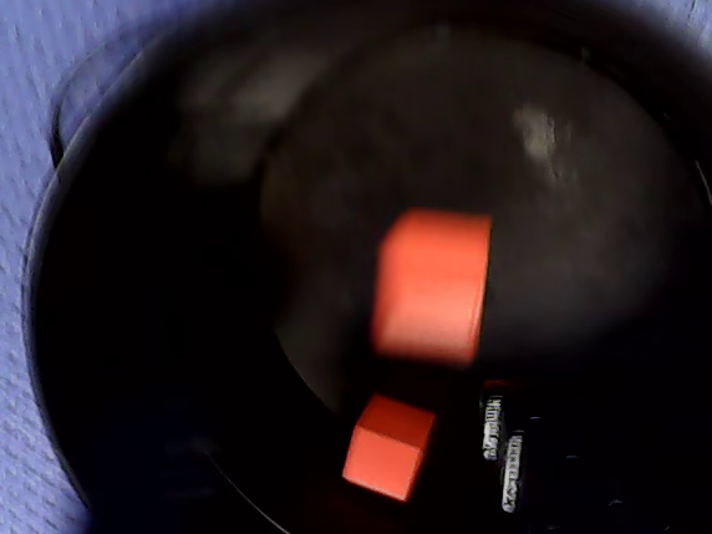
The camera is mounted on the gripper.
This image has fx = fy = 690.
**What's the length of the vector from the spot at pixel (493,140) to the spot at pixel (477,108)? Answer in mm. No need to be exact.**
roughly 10 millimetres

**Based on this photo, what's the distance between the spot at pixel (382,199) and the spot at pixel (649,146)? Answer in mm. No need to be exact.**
roughly 83 millimetres

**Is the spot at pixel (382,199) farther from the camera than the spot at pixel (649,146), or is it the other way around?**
the spot at pixel (382,199)

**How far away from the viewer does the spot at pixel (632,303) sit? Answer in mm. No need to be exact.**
roughly 193 millimetres

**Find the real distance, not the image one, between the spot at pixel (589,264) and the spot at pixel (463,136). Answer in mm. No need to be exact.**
roughly 54 millimetres

